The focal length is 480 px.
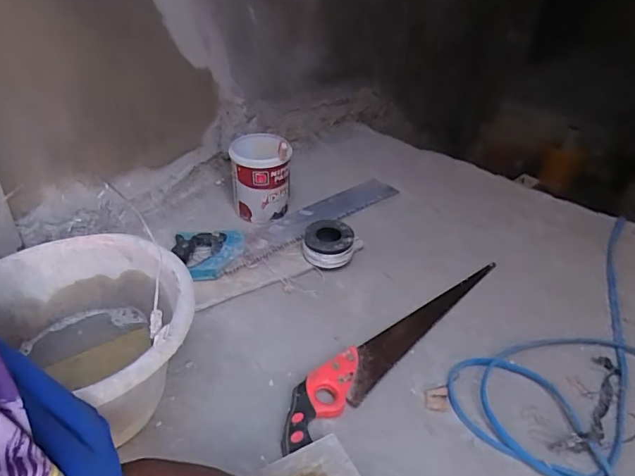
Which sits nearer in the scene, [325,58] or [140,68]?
[140,68]

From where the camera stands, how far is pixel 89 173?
74.7cm

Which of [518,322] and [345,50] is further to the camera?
[345,50]

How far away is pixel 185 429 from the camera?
0.551m

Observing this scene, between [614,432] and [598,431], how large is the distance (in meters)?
0.021

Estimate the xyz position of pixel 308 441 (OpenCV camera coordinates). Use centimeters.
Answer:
(-1.1, 22.6, 53.5)

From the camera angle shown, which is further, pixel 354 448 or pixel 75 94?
pixel 75 94

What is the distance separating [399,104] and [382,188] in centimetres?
49.9

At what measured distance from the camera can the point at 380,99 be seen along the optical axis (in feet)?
4.445

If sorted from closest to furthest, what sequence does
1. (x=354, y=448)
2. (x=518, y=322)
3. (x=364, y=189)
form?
(x=354, y=448) < (x=518, y=322) < (x=364, y=189)

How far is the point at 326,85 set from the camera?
1110mm

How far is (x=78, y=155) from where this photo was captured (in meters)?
0.722

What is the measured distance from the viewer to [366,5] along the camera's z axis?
3.734 feet

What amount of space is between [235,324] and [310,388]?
0.158 metres

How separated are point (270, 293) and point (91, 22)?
0.463 meters

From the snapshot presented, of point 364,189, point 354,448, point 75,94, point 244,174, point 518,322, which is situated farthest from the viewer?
point 364,189

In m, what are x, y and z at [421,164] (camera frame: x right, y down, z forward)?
(0.238, -0.170, 1.116)

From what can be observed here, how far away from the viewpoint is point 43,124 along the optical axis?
0.668 m

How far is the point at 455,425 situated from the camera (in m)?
0.588

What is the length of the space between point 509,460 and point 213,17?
0.770m

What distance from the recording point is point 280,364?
0.639 metres

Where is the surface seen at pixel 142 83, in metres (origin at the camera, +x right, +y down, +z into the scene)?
(-0.274, -0.242, 0.723)

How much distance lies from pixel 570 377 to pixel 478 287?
18.3 cm
